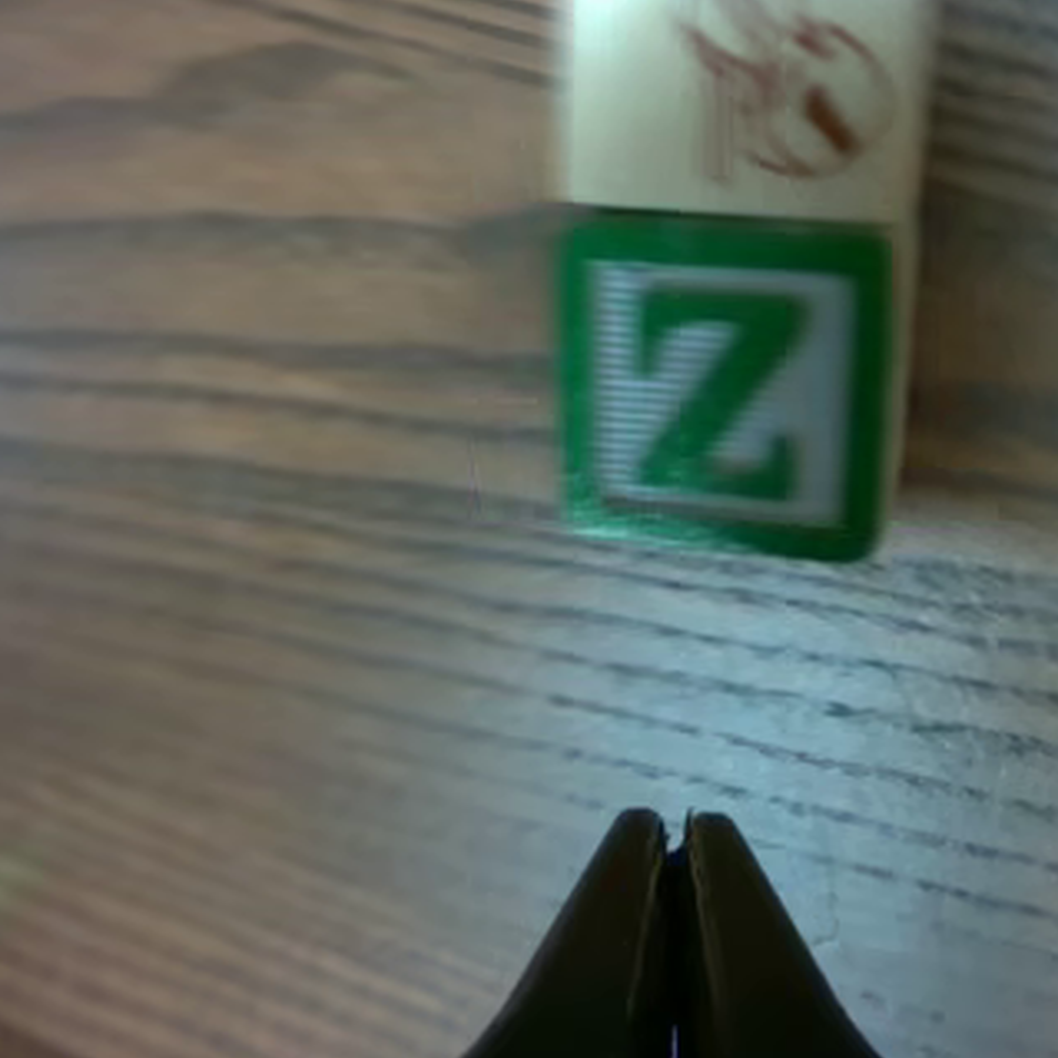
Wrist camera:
| breadth of the green block at column 727, row 313 | 0.029 meters |
| the green block at column 727, row 313 z distance from camera | 0.093 meters |
